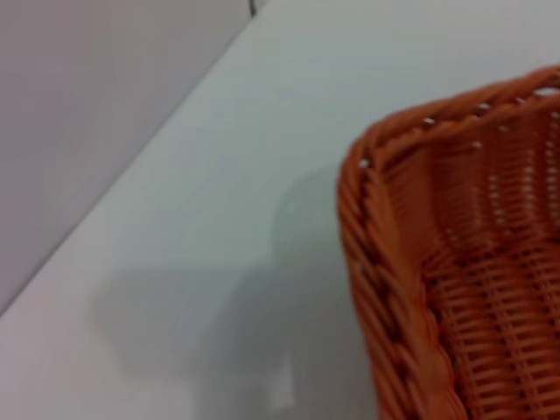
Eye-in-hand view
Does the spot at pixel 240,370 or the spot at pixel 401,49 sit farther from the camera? the spot at pixel 401,49
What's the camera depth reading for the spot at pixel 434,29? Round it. about 39 cm
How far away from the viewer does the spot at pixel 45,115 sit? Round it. about 28 cm
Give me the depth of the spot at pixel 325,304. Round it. about 30 cm
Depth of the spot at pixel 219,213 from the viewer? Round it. about 33 cm
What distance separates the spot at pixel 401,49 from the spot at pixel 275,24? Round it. about 9 cm
